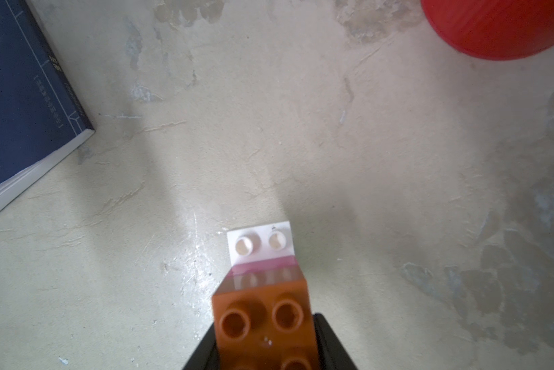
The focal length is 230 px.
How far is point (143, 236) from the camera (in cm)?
18.9
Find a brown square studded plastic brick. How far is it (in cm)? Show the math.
Location: (265, 344)
Endpoints: (215, 338), (313, 324)
Span in pixels = √((313 - 215)² + (338 - 324)²) = 99 px
Physical span ≈ 3.3 cm
Distance from the camera = focal length × physical span / span in pixels = 230 × 3.3 / 99 = 7.7 cm
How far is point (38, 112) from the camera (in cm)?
19.1
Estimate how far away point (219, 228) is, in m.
0.18
